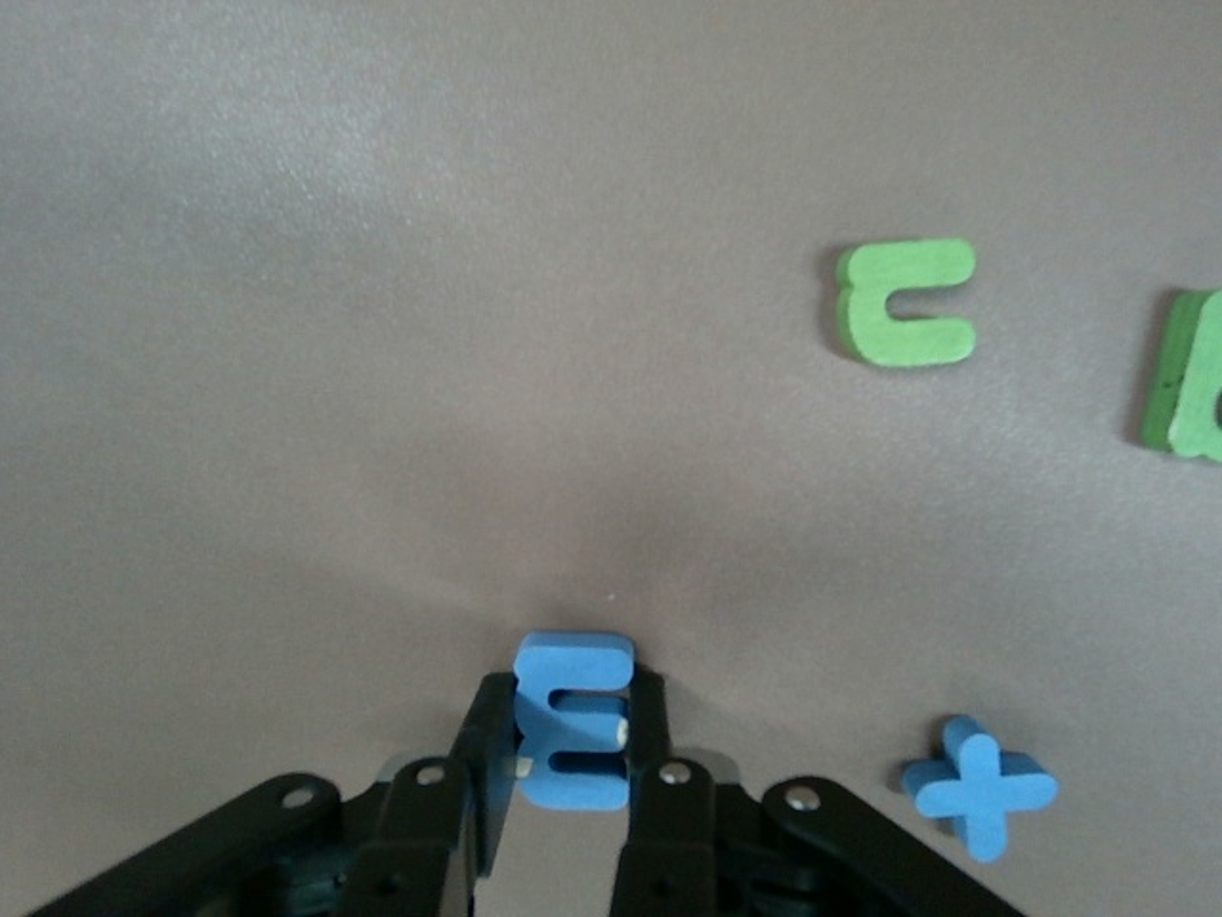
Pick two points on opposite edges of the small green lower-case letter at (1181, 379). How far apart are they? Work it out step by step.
Physical size ≈ 3.1 cm
Opposite edges: (1181, 297), (1181, 455)
Apparent size = 455 − 297 = 158 px
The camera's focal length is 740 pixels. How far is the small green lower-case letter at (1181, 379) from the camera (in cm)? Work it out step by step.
Distance = focal length × physical size / apparent size = 740 × 3.1 / 158 = 14.5 cm
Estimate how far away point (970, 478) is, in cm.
15.1
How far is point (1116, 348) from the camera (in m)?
0.15
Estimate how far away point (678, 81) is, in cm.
13.8
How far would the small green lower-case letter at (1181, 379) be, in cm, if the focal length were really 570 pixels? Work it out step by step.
Distance = focal length × physical size / apparent size = 570 × 3.1 / 158 = 11.2 cm
